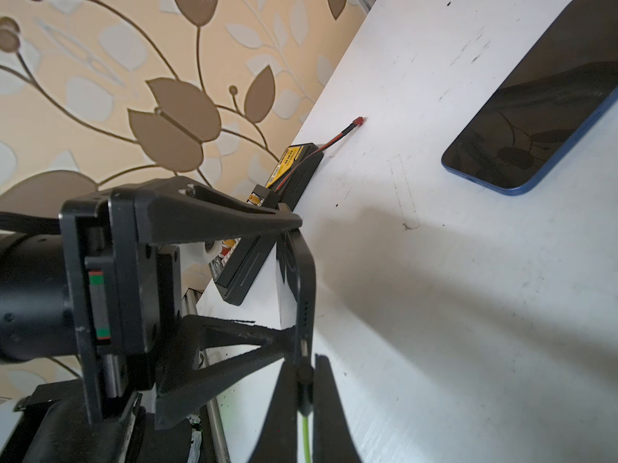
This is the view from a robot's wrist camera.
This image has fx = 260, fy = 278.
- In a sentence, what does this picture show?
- A black robotic gripper holds a thin dark object over a scuffed white surface, with a dark-screened phone lying to the right and leaf-patterned wallpaper behind.
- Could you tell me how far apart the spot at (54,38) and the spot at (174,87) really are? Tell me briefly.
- About 163 millimetres.
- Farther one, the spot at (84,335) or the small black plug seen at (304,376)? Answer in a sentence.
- It would be the spot at (84,335).
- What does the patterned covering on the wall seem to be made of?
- It seems to be made of paper, like printed wallpaper.
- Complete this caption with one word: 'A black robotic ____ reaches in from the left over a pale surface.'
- gripper
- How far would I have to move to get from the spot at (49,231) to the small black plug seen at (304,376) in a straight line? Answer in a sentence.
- They're about 146 millimetres apart.
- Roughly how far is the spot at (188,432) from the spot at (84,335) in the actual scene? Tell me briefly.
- Looks like 212 millimetres.
